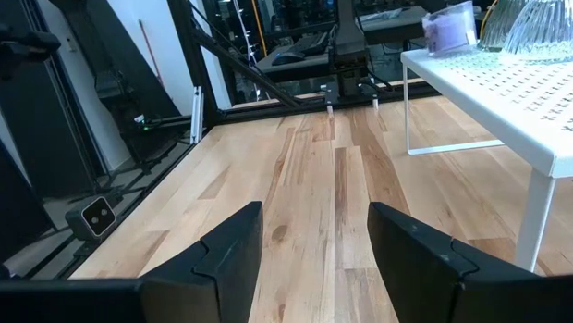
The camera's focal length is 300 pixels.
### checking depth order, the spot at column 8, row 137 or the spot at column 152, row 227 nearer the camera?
the spot at column 152, row 227

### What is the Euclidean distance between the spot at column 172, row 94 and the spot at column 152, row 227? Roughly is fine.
3.6 metres

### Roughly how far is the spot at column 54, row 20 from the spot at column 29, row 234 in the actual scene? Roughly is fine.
1.7 metres

